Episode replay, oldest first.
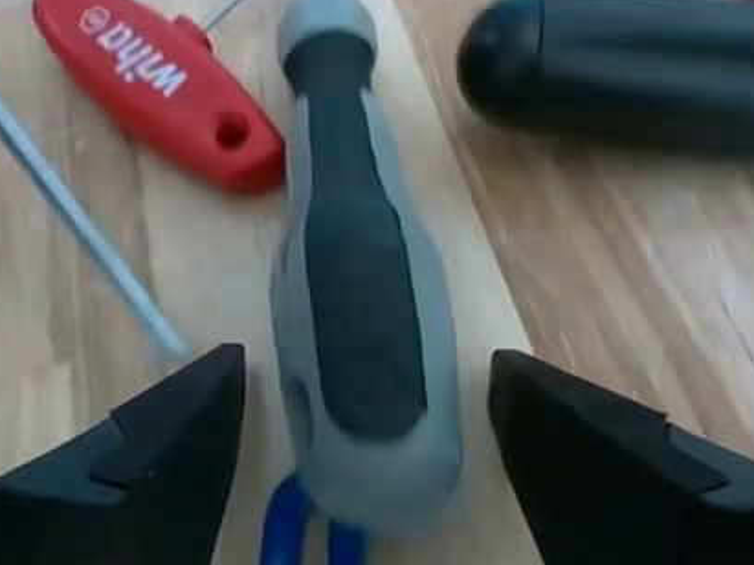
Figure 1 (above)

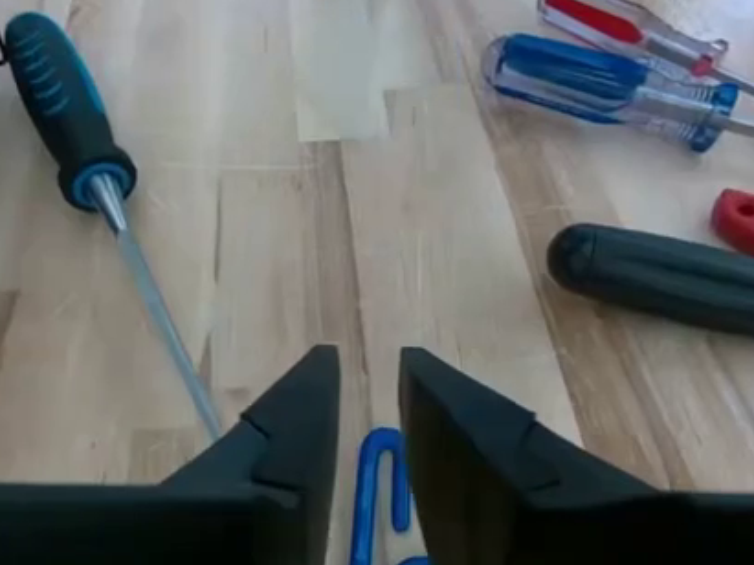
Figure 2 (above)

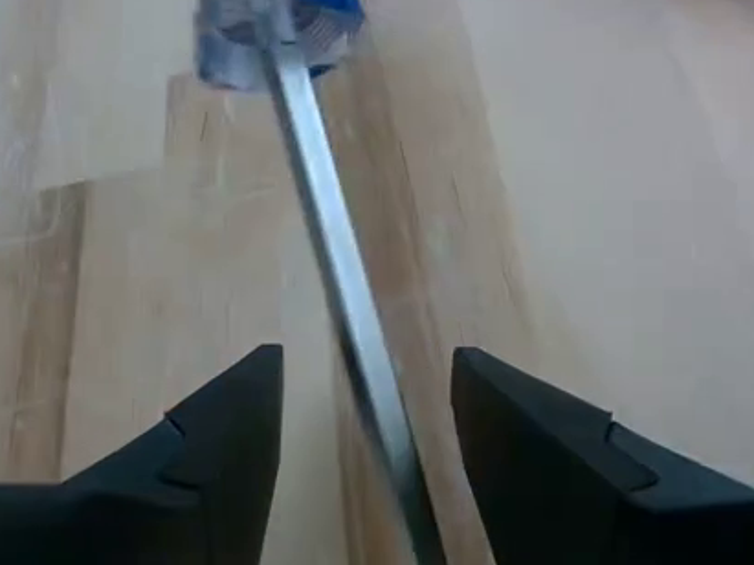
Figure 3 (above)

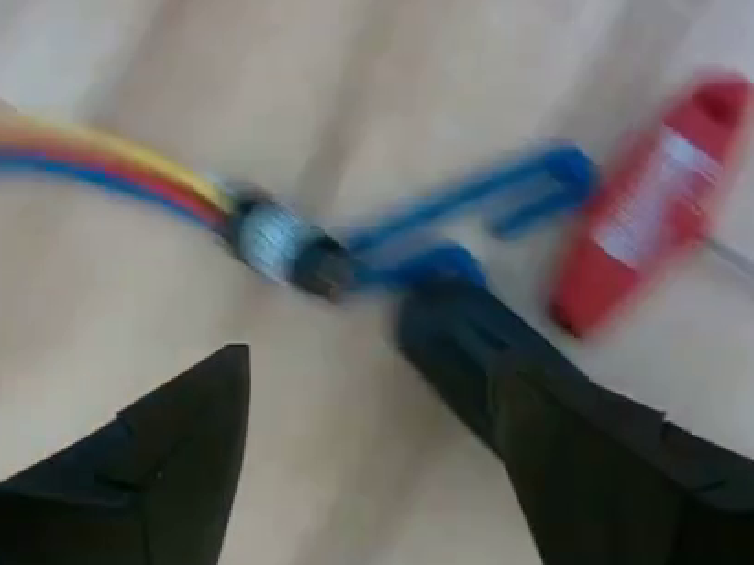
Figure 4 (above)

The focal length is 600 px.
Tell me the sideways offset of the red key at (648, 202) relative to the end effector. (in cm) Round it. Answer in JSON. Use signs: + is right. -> {"right_cm": 7}
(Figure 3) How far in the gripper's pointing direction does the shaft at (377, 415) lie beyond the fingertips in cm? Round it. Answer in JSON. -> {"result_cm": 1}
